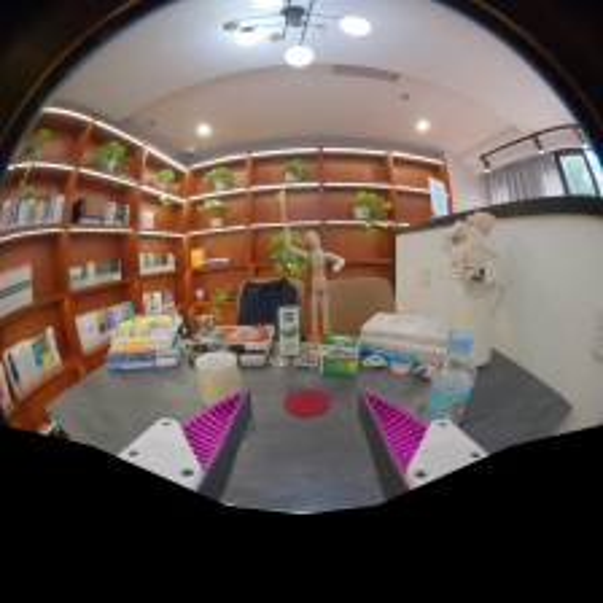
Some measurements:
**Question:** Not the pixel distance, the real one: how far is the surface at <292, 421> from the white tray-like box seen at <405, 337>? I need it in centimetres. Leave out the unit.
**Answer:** 35

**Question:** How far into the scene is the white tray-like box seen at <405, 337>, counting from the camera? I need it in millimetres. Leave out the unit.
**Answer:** 542

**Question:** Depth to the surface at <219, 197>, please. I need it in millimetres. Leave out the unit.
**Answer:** 2444

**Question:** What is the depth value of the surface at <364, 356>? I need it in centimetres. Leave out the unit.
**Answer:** 60

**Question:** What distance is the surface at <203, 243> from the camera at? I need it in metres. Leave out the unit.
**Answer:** 2.59

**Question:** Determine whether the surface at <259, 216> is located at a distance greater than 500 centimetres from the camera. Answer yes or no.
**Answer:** No.

